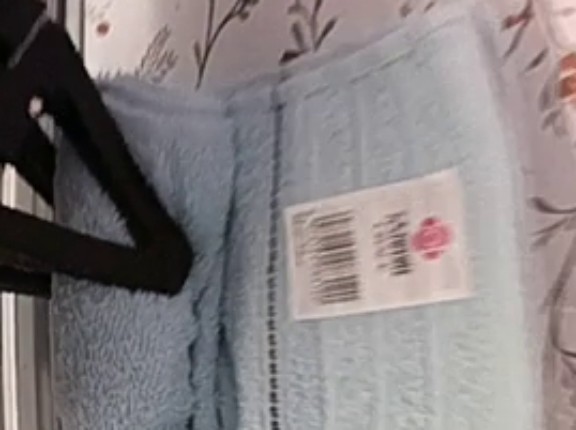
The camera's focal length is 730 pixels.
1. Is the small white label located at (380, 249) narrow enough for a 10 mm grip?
no
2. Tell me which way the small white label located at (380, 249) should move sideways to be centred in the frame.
left
